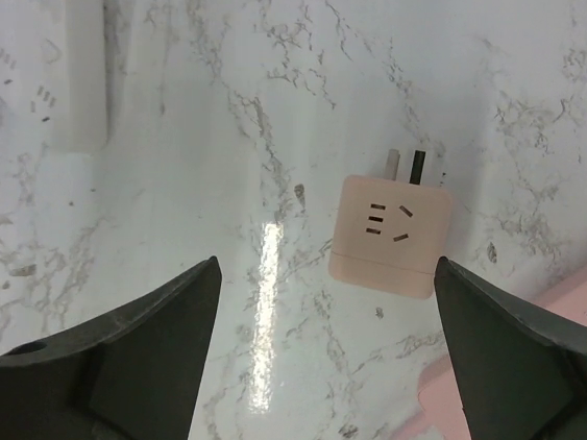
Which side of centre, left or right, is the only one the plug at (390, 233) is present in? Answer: right
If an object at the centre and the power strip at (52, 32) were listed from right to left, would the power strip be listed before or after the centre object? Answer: after
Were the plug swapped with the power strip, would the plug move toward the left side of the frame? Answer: yes
